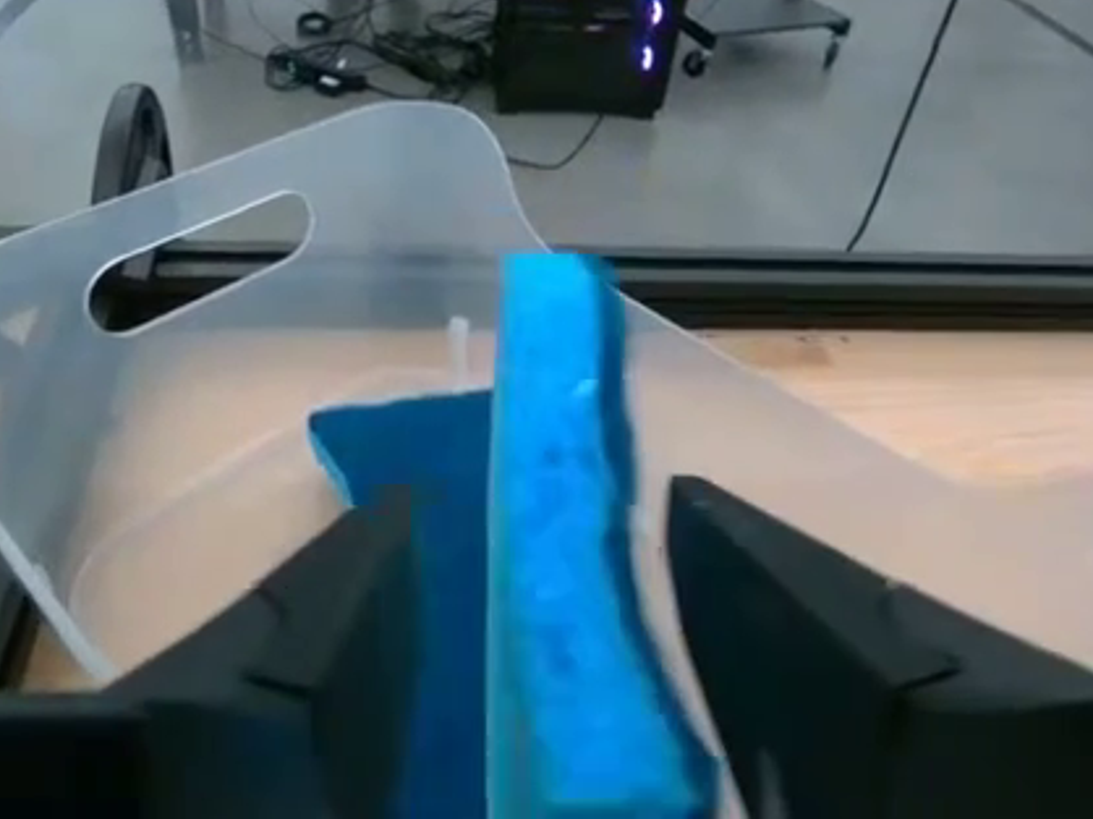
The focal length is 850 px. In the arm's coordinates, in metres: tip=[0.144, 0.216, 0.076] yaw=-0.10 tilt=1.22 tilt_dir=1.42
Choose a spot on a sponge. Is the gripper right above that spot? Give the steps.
Sponge: at (563, 519)
Spot straight below the gripper: (537, 504)
Offset right in the image ≈ 0.002 m
Offset up in the image ≈ -0.007 m
Image right, in the arm's axes = (cos(yaw), sin(yaw)) = (cos(-0.10), sin(-0.10)) = (0.995, -0.100)
Image up, in the arm's axes = (-sin(yaw), cos(yaw)) = (0.100, 0.995)
Move = offset right * image right + offset up * image up = 0.002 * (0.995, -0.100) + (-0.007) * (0.100, 0.995) = (0.001, -0.007) m
Goal = tip + move = (0.144, 0.216) + (0.001, -0.007) = (0.145, 0.209) m
Distance to move = sqrt(0.001^2 + (-0.007)^2) = 0.007 m
Lined up (within 0.02 m)? 0.007 < 0.02, so yes
